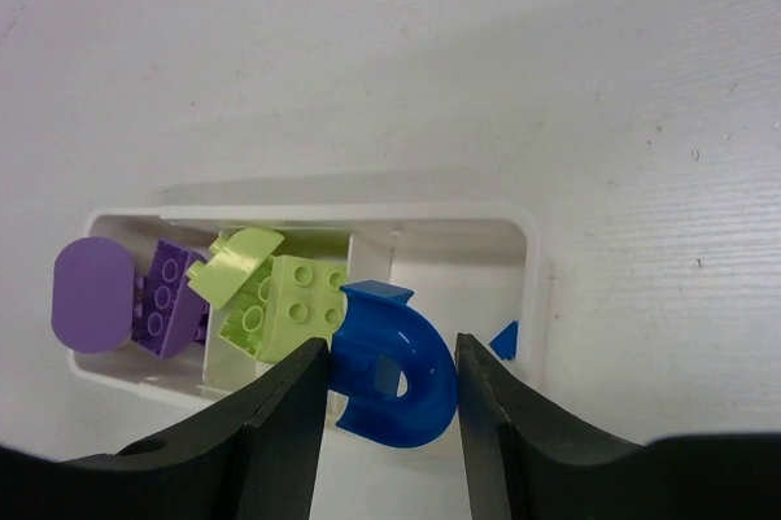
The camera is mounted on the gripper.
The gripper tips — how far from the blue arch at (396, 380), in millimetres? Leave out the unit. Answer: 16
